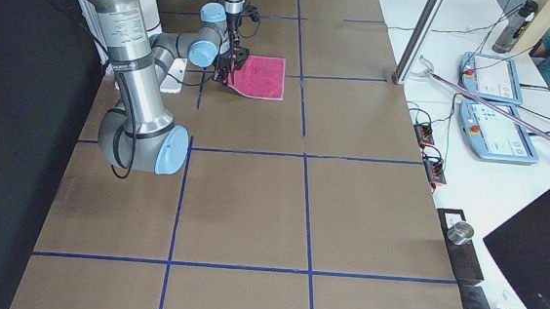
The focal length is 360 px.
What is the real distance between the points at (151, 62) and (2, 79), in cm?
50.4
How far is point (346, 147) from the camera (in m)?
1.263
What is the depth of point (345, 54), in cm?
155.3
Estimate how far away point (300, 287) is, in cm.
98.5
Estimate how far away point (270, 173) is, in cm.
119.5
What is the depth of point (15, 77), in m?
1.015
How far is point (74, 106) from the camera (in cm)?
144.0
